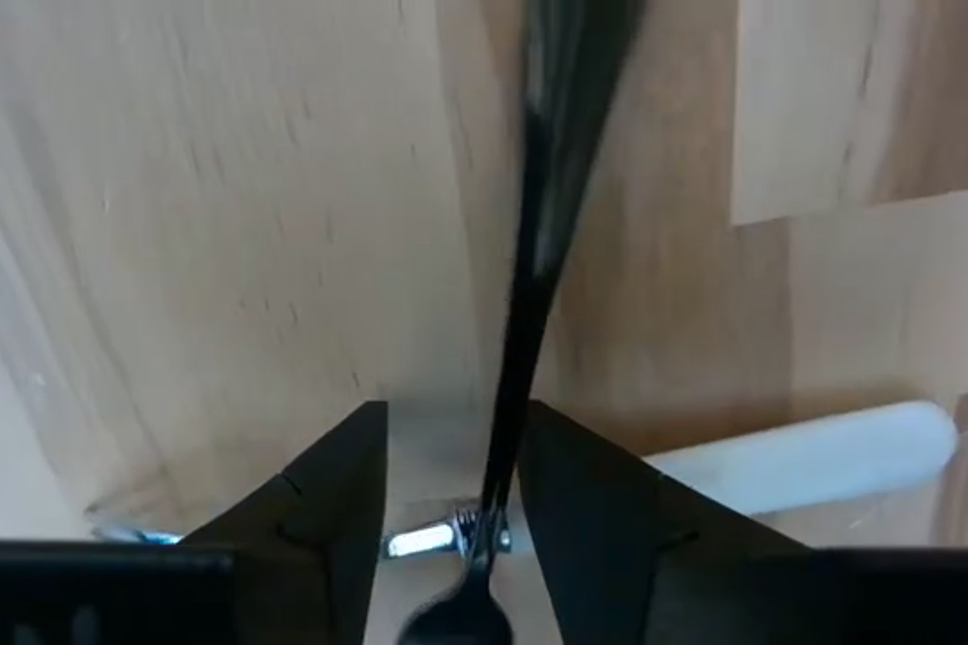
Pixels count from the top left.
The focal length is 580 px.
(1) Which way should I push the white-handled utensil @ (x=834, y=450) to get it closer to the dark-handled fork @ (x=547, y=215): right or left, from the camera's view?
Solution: Left
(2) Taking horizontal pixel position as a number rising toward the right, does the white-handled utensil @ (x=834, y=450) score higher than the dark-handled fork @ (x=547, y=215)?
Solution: Yes
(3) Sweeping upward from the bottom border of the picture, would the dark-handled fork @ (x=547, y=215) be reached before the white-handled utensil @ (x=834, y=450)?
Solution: No
